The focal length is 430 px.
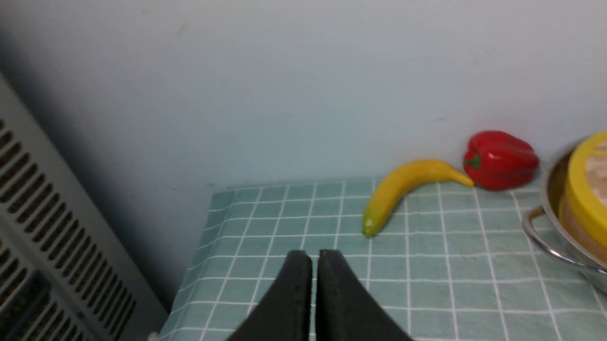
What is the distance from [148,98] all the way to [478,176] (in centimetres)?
47.5

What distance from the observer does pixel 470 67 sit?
0.532 m

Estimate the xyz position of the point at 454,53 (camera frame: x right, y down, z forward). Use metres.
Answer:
(0.181, -0.149, 0.523)

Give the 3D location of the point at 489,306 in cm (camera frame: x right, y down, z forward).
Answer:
(19.1, 13.6, 44.8)

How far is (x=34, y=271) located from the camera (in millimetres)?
618

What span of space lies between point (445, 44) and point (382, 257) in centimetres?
26.9

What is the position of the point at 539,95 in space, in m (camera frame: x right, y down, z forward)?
(0.295, -0.101, 0.545)

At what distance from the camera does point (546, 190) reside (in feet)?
1.485

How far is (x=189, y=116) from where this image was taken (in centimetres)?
63.6

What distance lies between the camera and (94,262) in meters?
0.740

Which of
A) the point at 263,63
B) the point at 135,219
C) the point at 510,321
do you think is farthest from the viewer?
the point at 135,219

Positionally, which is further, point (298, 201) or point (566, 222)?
point (298, 201)

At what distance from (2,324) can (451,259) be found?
58.0 cm

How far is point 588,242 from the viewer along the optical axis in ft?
1.338

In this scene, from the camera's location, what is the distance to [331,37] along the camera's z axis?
52.8 centimetres

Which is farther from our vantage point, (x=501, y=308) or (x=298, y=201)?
(x=298, y=201)

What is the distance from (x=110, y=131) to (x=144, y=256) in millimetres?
308

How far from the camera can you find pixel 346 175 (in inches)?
26.35

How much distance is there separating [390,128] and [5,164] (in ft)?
1.752

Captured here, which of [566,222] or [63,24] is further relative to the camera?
[63,24]

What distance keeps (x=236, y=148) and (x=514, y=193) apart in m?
0.400

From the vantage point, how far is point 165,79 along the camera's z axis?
601 mm

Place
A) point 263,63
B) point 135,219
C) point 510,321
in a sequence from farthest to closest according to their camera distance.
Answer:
point 135,219 → point 263,63 → point 510,321
